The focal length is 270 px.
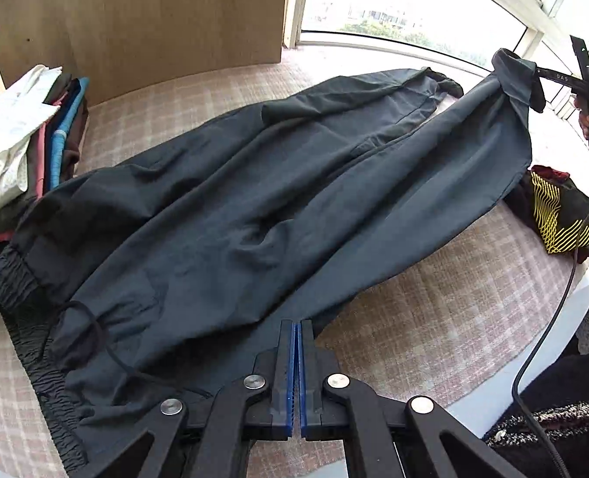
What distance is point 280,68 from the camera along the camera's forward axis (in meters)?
0.411

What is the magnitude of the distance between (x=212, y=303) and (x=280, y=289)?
0.186ft

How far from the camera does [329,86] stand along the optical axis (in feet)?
1.209

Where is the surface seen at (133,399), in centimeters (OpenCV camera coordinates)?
(-13.9, 13.4, 16.7)

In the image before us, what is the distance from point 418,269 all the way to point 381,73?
1.305 feet

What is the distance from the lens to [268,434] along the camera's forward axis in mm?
58

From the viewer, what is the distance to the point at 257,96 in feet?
1.188

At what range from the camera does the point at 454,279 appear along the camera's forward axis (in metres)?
0.258

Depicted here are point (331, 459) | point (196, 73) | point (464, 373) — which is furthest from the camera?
point (196, 73)

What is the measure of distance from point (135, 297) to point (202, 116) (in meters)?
0.264

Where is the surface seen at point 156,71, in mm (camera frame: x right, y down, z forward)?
(-242, -300, 357)

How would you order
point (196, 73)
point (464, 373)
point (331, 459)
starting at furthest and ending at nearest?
point (196, 73), point (464, 373), point (331, 459)

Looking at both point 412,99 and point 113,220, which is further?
point 412,99

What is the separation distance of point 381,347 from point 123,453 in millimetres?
226

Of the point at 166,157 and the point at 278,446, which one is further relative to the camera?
the point at 166,157

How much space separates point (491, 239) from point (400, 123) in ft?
0.707

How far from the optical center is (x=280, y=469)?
16.6cm

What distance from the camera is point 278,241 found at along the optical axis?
23.1cm

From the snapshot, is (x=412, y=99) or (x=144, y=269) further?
(x=412, y=99)

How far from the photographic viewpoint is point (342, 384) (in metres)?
0.068

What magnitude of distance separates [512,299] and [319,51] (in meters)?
0.557

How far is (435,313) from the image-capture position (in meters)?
0.239

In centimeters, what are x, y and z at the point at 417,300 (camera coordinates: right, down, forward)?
(12.3, 6.1, 24.4)
